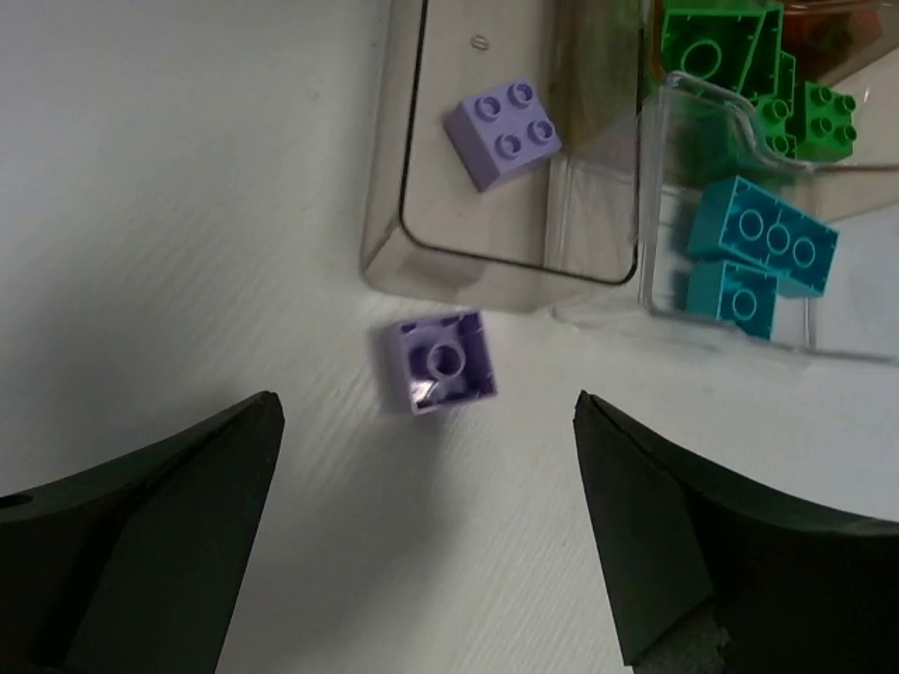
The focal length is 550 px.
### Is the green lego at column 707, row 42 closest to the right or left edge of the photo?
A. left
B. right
B

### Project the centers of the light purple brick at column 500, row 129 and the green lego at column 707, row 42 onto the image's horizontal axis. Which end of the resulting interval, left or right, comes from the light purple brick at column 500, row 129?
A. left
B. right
A

